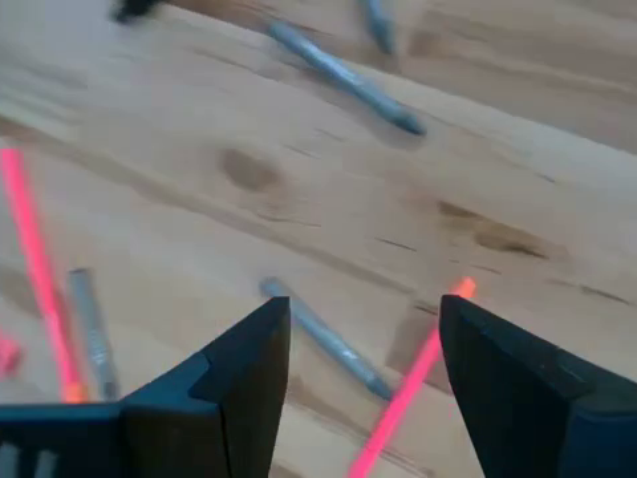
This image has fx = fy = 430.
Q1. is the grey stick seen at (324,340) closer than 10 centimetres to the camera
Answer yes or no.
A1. no

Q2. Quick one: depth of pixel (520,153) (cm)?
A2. Looks like 17.9 centimetres.

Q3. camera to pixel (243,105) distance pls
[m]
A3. 0.215 metres, roughly.

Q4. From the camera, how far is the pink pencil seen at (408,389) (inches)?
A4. That's 8.4 inches.

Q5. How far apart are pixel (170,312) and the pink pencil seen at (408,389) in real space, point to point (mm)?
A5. About 141 millimetres, straight-line.

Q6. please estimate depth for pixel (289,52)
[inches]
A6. Its depth is about 8.0 inches.

